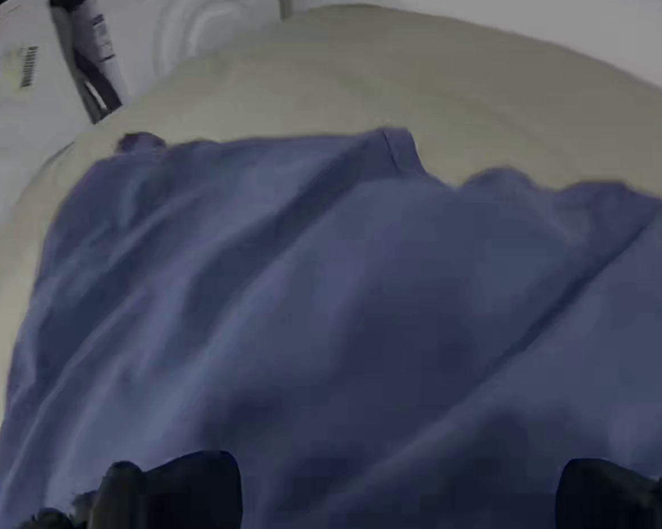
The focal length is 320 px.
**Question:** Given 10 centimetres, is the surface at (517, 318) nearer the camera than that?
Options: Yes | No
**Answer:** No

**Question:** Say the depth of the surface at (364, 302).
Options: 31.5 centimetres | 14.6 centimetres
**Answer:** 14.6 centimetres

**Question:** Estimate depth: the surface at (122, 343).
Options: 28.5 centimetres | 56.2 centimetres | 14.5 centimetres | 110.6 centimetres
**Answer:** 14.5 centimetres

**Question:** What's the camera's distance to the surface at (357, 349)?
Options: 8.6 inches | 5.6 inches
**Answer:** 5.6 inches

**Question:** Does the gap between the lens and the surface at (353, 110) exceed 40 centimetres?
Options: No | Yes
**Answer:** No

